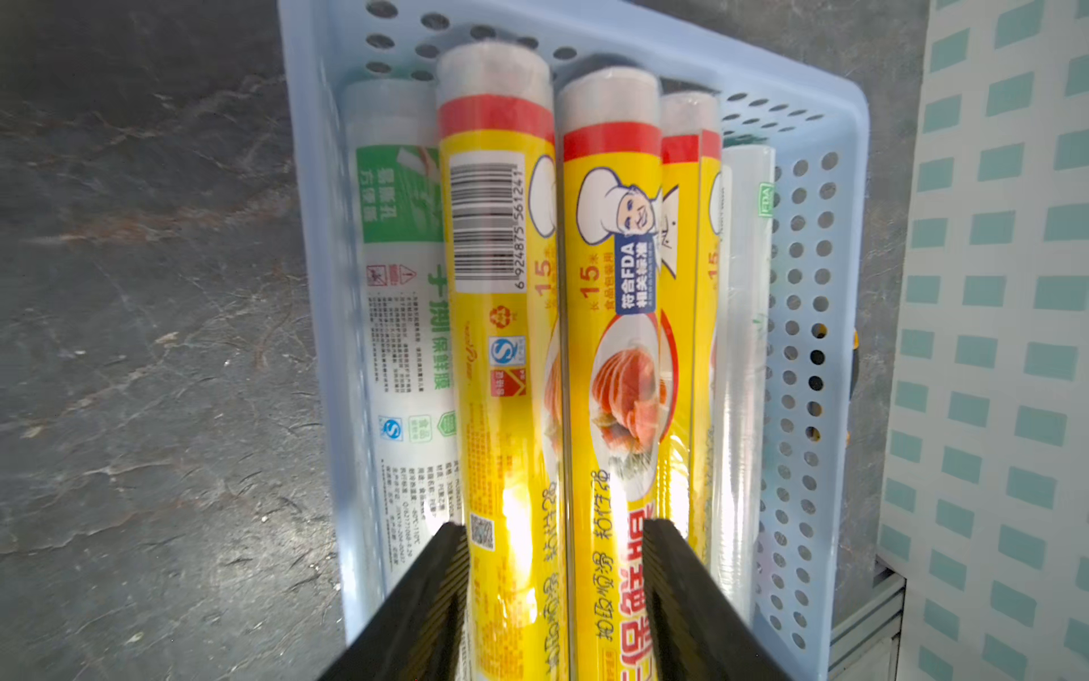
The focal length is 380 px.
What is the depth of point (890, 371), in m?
0.41
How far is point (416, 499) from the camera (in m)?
0.15
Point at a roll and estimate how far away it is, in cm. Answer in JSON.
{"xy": [497, 131], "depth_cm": 11.9}
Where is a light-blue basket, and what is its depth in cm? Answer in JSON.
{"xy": [792, 107], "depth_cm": 18.3}
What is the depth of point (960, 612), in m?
0.44
